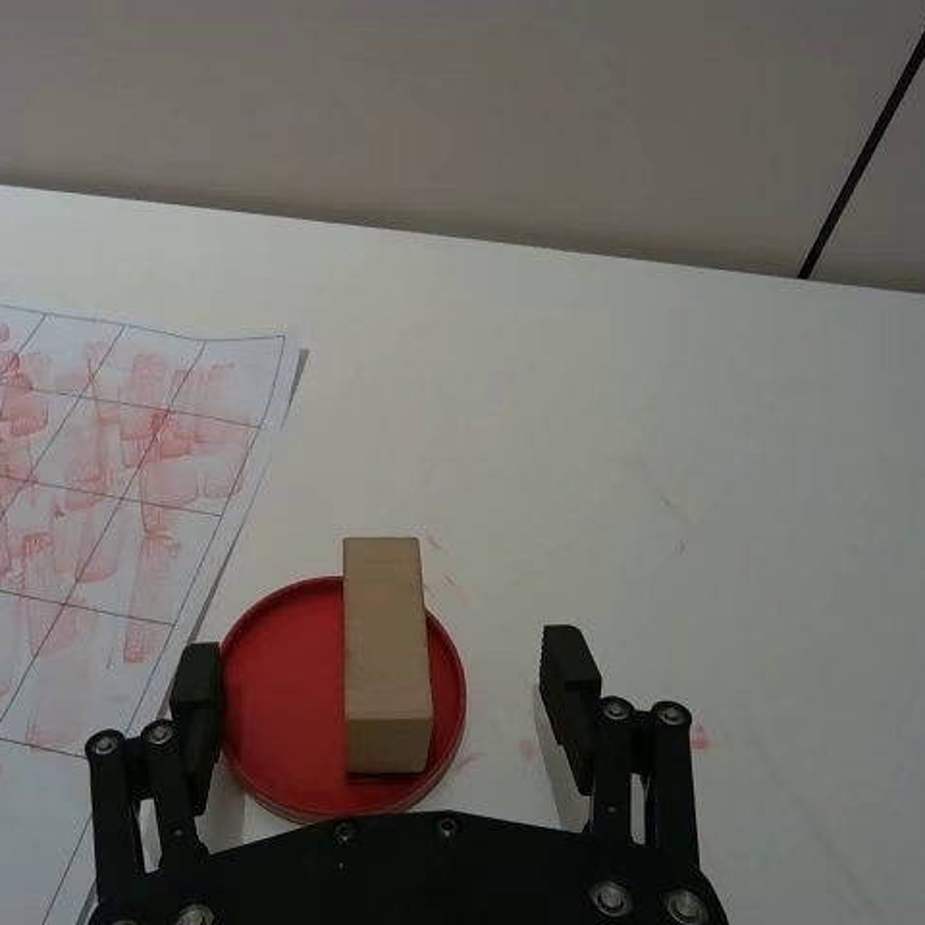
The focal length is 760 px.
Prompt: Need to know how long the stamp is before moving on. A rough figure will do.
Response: 5 cm

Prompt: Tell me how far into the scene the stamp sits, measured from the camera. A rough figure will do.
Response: 15 cm

